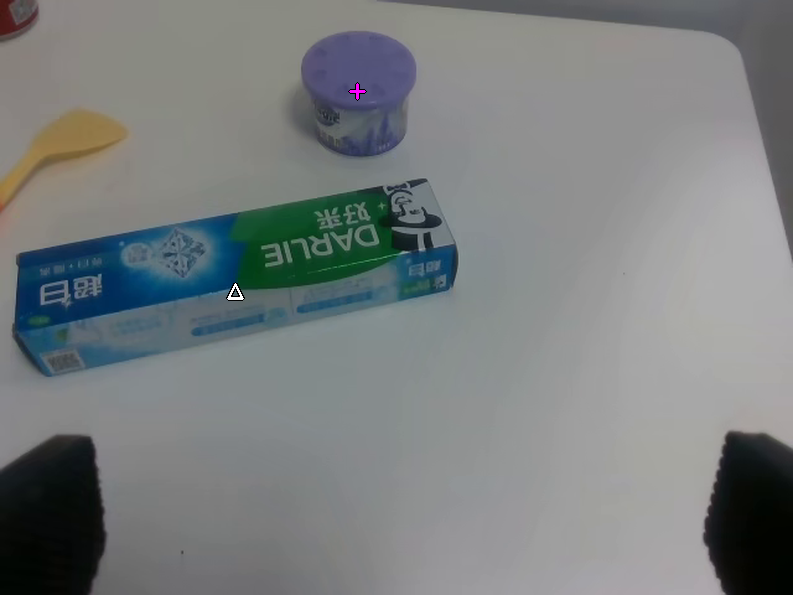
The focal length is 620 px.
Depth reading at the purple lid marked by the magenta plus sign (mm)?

501

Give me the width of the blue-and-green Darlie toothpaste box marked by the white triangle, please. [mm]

79

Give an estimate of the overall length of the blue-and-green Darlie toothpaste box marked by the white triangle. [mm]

268

